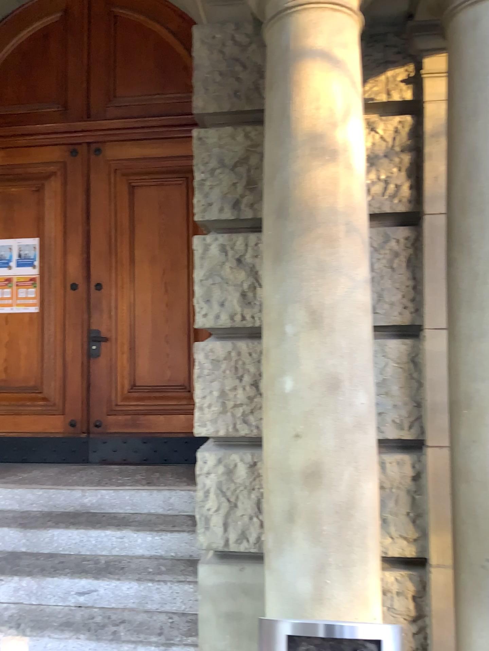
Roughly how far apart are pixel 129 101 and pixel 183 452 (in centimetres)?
284

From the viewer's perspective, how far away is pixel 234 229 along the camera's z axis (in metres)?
2.56

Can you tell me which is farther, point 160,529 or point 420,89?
point 160,529

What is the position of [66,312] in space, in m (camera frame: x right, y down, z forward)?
(-1.43, -0.05, 4.37)

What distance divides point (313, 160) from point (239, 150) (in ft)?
2.61

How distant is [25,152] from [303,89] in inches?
131

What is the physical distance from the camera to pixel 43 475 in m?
3.91

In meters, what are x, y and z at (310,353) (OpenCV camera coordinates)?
(0.23, 0.12, 1.83)

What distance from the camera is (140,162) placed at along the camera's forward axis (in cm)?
436

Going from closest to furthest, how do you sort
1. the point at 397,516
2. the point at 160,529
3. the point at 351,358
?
the point at 351,358 < the point at 397,516 < the point at 160,529

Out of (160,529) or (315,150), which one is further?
(160,529)

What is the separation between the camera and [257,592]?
2.45 metres

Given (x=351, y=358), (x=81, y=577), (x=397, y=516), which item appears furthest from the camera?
(x=81, y=577)

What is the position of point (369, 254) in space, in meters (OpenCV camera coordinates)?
(0.57, -0.29, 2.46)

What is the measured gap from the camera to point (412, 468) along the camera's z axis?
2.38m

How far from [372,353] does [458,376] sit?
0.61 m

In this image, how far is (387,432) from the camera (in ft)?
7.94

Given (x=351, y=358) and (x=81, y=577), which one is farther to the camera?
(x=81, y=577)

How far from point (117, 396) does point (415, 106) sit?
3007mm

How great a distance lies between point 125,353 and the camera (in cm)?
429

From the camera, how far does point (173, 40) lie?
4.39 meters

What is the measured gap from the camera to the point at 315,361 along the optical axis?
1821 millimetres

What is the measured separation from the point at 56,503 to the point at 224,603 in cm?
157
